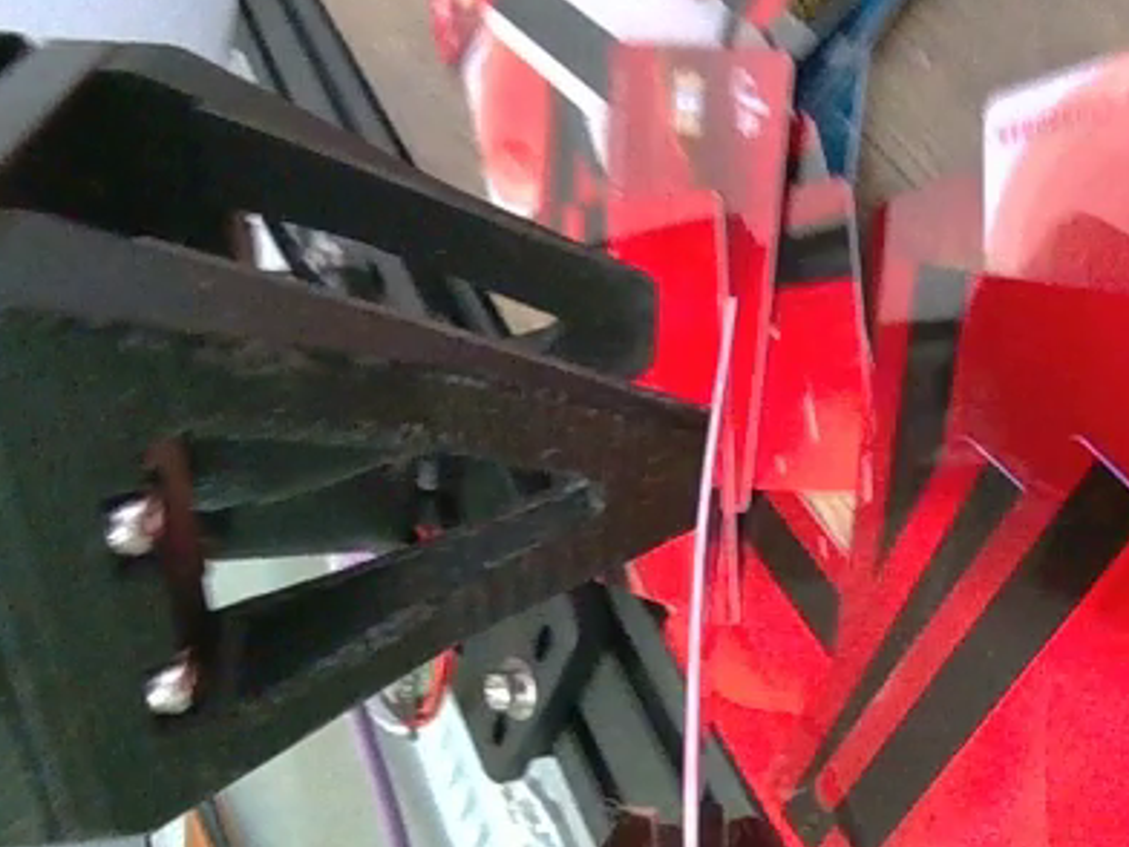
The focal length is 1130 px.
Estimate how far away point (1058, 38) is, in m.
0.16
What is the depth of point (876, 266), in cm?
19.0
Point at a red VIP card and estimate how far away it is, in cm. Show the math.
Position in the image: (813, 407)
Edges: (806, 491), (840, 181)
Size in the image = sqrt((840 - 806)**2 + (491 - 181)**2) = 312 px
True size ~ 5.5 cm
Depth = focal length * true size / size in the image = 1130 * 5.5 / 312 = 19.9 cm
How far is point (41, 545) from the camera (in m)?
0.10
